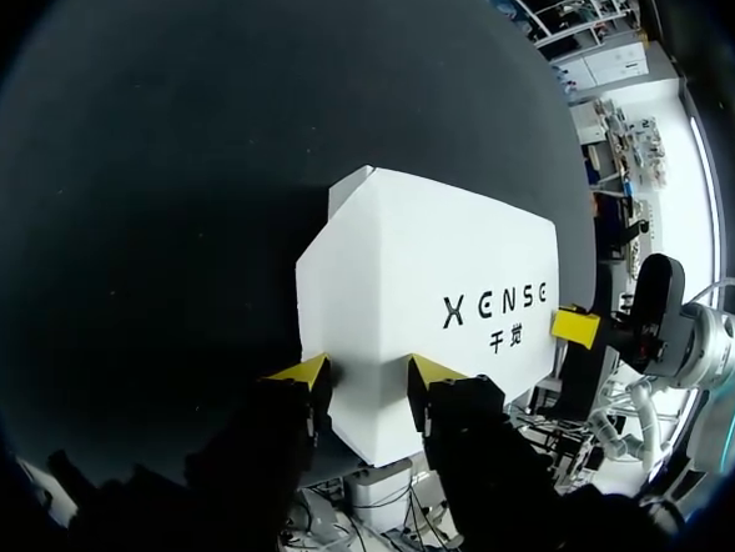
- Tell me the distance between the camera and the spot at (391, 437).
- It's 110 millimetres away.
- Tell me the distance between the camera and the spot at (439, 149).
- It's 173 millimetres away.
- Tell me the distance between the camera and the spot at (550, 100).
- It's 343 millimetres away.
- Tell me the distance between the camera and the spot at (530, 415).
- It's 1269 millimetres away.
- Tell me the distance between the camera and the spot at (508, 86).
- It's 242 millimetres away.
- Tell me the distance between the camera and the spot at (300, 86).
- It's 120 millimetres away.
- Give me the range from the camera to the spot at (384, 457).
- I'd estimate 112 millimetres.
